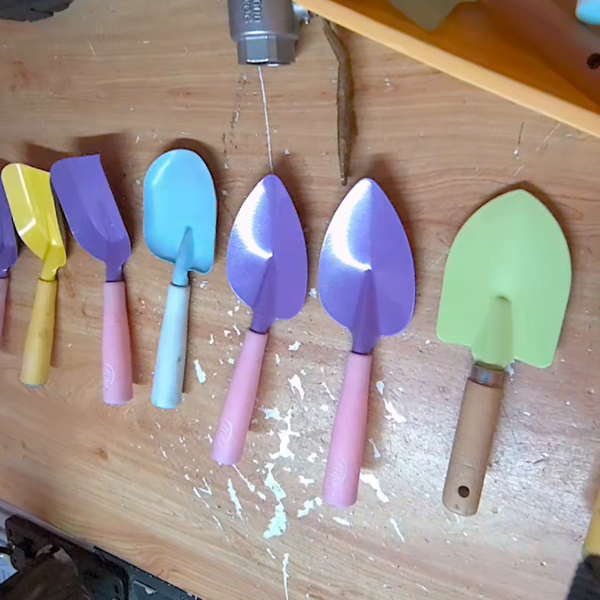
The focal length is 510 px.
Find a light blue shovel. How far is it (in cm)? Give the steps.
Position in the image: (181, 208)
Opposite edges: (180, 149), (180, 400)
Apparent span = 400 − 149 = 251 px
Real span ≈ 19.5 cm
Depth = focal length × real span / apparent span = 510 × 19.5 / 251 = 39.6 cm
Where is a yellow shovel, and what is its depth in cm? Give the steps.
Position in the image: (28, 183)
Opposite edges: (29, 166), (48, 376)
Apparent span = √((48 − 29)² + (376 − 166)²) = 211 px
Real span ≈ 19.1 cm
Depth = focal length × real span / apparent span = 510 × 19.1 / 211 = 46.2 cm
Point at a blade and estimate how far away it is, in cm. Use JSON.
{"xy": [79, 180], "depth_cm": 42.7}
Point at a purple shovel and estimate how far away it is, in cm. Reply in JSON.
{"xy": [369, 279], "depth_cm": 35.2}
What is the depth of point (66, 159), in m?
0.43
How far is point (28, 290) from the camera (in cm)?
52.8
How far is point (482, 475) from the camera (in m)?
0.32
